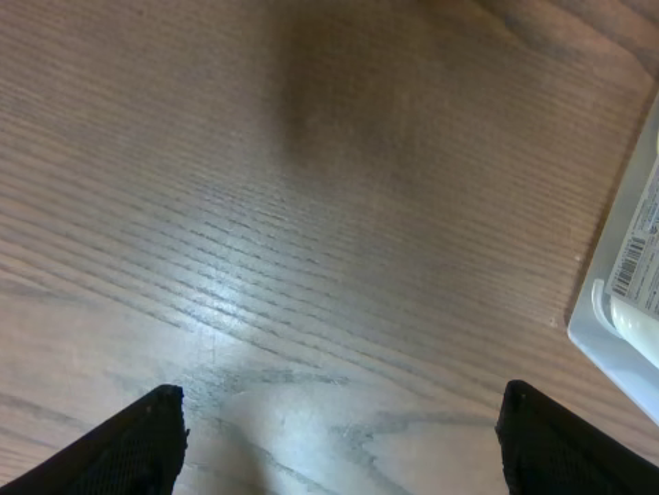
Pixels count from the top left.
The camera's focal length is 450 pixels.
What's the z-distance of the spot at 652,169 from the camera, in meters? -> Approximately 0.201 m.
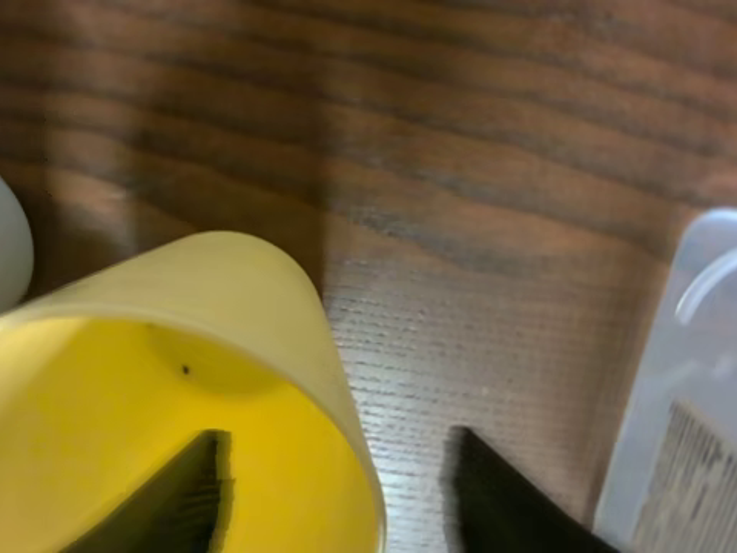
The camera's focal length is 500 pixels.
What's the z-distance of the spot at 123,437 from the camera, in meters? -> Approximately 0.118 m.
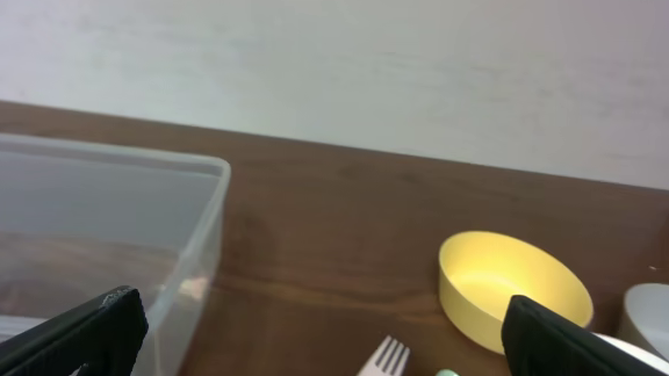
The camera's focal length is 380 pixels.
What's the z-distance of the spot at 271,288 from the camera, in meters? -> Approximately 0.337 m.
